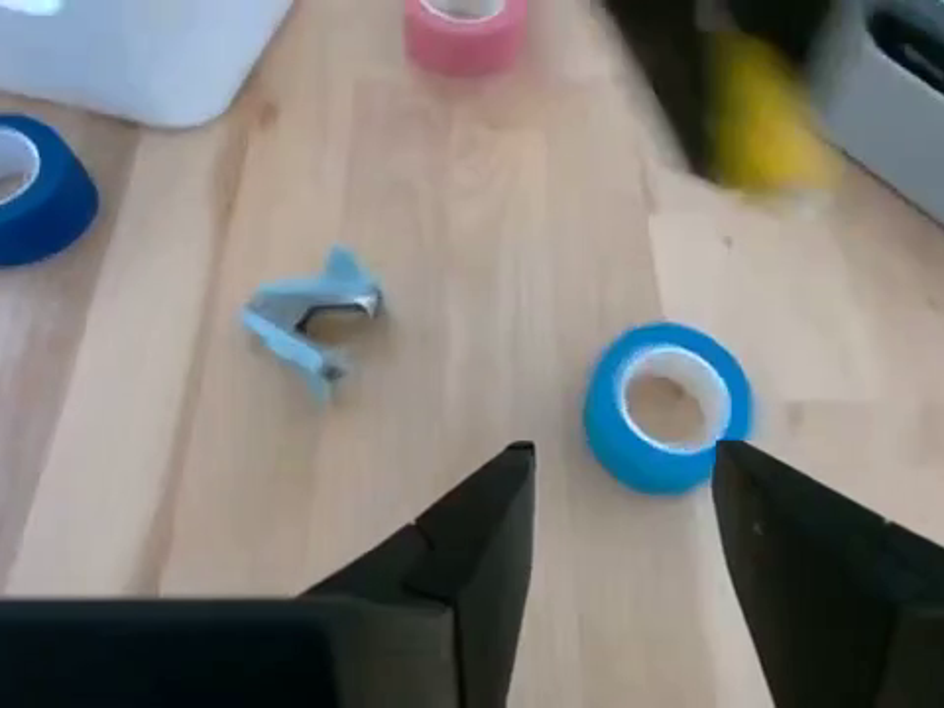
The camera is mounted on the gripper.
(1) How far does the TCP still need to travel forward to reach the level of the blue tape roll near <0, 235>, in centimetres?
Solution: 14.6 centimetres
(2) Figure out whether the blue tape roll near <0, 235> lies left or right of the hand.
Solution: Left
